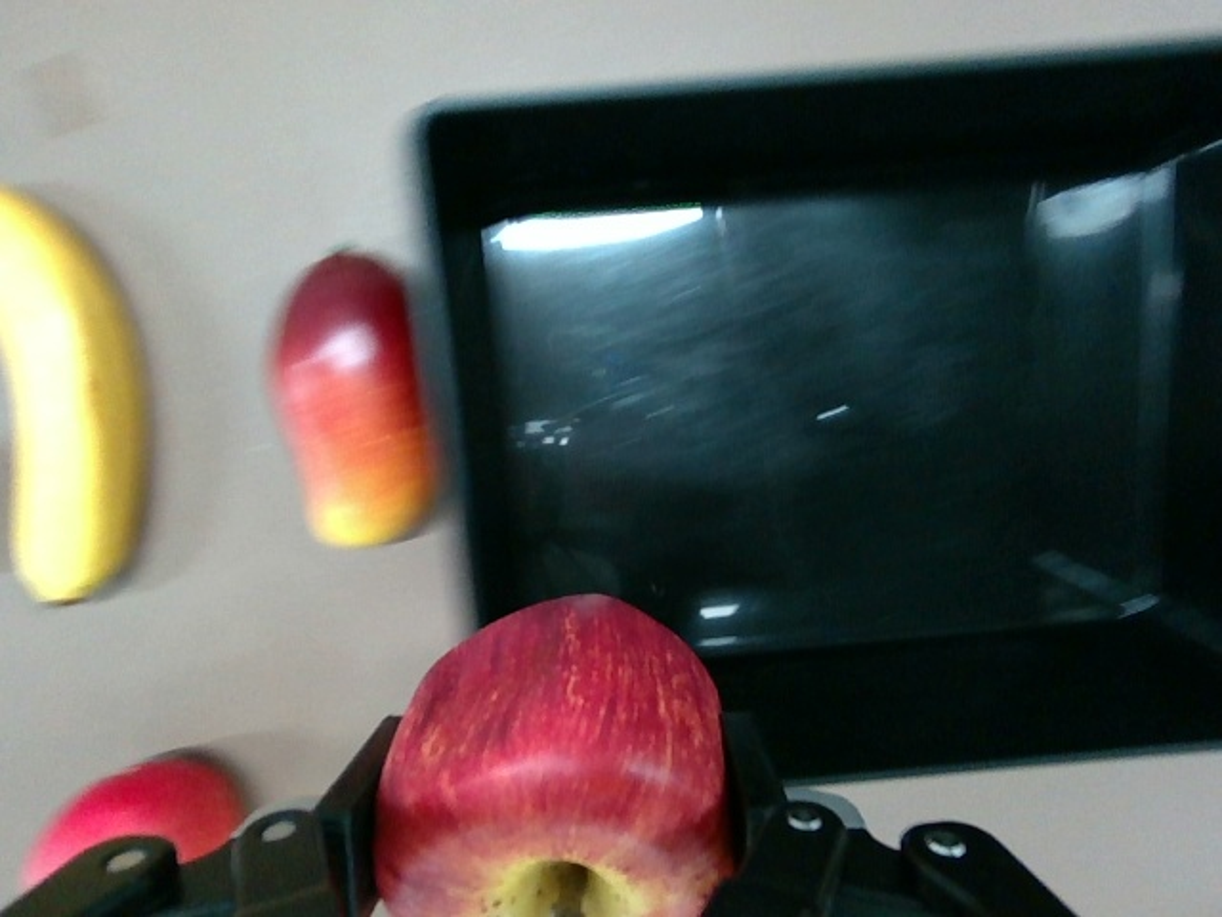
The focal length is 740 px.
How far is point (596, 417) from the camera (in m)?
0.337
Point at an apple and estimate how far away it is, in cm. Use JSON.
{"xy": [554, 784], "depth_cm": 11.0}
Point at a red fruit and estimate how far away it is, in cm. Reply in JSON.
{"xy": [184, 801], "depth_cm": 32.4}
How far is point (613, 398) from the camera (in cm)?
33.5
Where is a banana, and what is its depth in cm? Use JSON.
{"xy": [69, 348], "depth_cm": 29.8}
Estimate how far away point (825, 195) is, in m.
0.320
